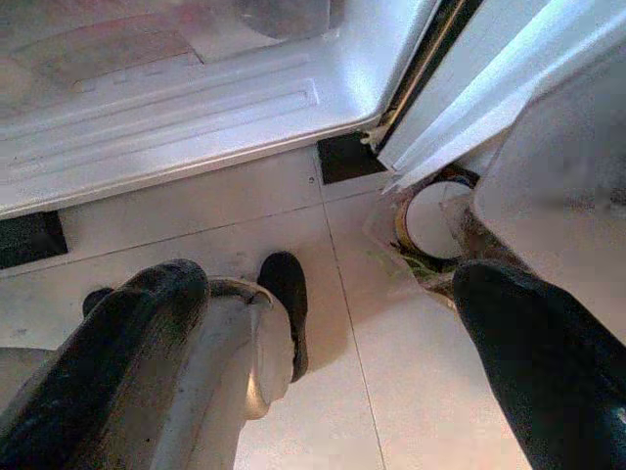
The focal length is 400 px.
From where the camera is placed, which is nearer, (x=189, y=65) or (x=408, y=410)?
(x=189, y=65)

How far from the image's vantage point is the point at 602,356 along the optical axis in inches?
2.39

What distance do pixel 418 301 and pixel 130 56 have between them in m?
0.536

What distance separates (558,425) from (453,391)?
2.093 feet

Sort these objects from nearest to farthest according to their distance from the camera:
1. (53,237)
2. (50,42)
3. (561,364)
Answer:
(561,364), (50,42), (53,237)

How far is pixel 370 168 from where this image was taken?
2.009ft

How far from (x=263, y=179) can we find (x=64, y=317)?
1.310ft

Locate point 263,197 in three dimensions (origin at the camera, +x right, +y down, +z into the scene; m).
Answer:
(-0.078, -0.053, 0.626)

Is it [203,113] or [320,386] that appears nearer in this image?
[203,113]

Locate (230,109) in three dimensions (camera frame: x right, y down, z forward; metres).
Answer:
(-0.109, -0.160, 0.522)

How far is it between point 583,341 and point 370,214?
1.853 ft

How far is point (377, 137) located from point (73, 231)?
49.6 centimetres

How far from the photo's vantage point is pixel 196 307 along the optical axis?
0.098 m

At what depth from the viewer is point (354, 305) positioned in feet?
2.084

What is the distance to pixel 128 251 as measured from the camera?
0.632m

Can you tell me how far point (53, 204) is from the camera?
580 millimetres

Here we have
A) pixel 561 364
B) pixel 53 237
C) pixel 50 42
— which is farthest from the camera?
pixel 53 237

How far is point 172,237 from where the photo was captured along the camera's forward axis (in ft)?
2.068

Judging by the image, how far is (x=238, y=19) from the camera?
0.491 meters

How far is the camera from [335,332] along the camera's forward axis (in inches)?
25.10

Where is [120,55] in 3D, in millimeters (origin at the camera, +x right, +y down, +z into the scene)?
(-248, -225, 507)

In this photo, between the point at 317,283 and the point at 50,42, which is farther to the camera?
the point at 317,283

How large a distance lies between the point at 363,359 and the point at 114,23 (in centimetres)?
58.4
